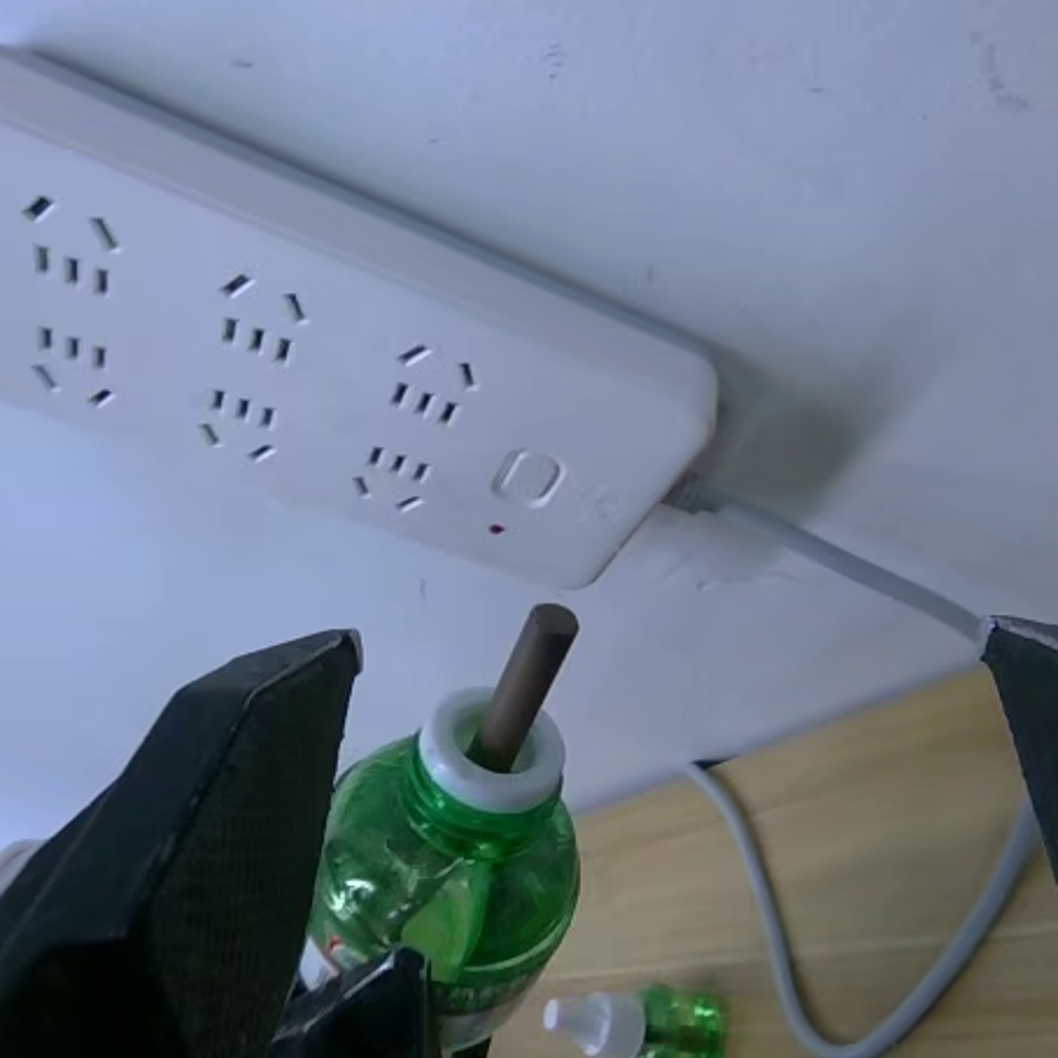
> Find the distance between the white cap near 602,1024 and the camera.
15.6 inches
> What's the span of the white cap near 602,1024 along its longest direction?
1.7 inches
